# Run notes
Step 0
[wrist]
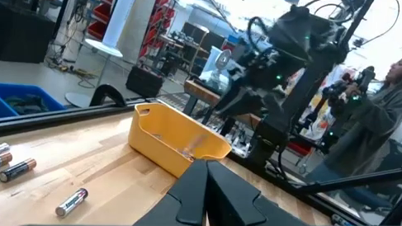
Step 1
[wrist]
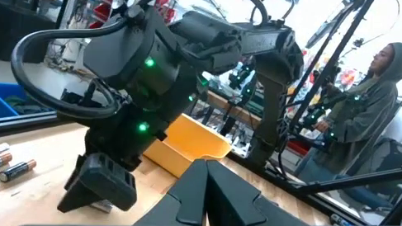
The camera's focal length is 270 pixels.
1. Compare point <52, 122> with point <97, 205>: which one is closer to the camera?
point <97, 205>
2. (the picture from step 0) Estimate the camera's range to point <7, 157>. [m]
~0.32 m
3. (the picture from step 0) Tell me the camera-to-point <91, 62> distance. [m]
~4.28 m
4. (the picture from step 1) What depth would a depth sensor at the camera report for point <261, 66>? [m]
~0.52 m
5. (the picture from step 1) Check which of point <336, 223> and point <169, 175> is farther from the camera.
point <336, 223>
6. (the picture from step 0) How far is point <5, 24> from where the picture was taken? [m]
~2.77 m
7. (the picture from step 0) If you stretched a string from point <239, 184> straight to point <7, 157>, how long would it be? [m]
~0.36 m
